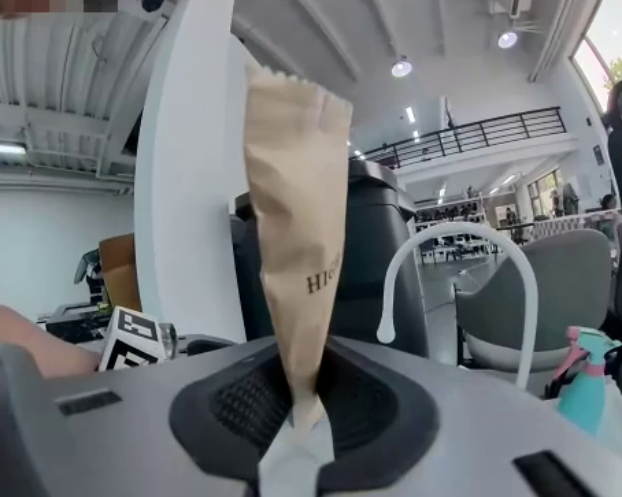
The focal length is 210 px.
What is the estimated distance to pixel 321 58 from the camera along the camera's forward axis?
416.1cm

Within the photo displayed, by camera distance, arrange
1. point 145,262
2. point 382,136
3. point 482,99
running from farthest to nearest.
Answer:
point 382,136, point 482,99, point 145,262

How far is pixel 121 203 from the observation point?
284.3 cm

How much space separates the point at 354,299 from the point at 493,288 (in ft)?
1.11

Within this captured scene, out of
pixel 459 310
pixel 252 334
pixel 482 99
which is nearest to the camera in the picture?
pixel 459 310

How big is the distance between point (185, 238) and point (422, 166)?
561.7 centimetres

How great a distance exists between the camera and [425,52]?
141.34 inches

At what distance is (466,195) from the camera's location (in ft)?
14.57

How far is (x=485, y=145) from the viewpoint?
377.0 centimetres

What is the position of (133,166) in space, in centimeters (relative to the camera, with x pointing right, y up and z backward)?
(-279.1, 124.0, -252.1)

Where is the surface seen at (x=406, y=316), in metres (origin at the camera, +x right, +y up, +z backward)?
(0.243, -0.179, -0.496)

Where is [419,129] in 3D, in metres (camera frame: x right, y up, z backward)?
(3.095, 3.344, -4.916)

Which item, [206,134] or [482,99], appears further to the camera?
[482,99]

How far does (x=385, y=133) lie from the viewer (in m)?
5.41

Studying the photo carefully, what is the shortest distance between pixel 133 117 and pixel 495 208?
7357mm

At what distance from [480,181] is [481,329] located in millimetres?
5981

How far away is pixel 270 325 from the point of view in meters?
0.64

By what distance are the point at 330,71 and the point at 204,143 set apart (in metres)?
6.22

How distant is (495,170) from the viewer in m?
3.92

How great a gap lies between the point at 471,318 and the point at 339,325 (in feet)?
1.22

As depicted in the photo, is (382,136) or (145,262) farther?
(382,136)

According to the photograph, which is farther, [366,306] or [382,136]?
[382,136]

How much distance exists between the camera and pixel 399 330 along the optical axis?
1.589 feet
